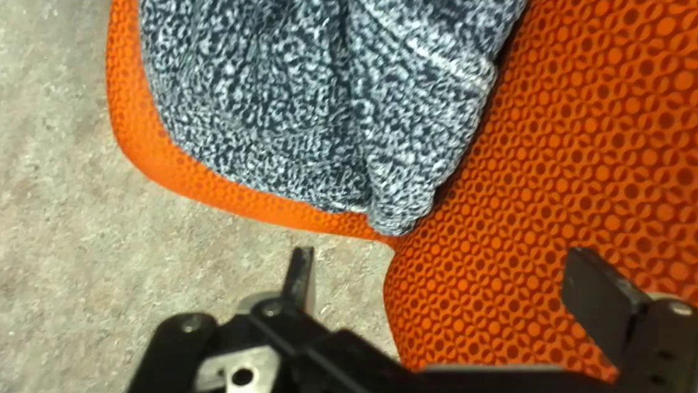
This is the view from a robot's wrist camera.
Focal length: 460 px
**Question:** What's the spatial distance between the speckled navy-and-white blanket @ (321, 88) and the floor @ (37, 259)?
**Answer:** Best guess: 1278 mm.

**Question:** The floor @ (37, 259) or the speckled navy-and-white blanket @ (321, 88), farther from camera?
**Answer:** It would be the floor.

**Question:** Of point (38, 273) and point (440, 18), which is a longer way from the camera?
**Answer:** Farther: point (38, 273)

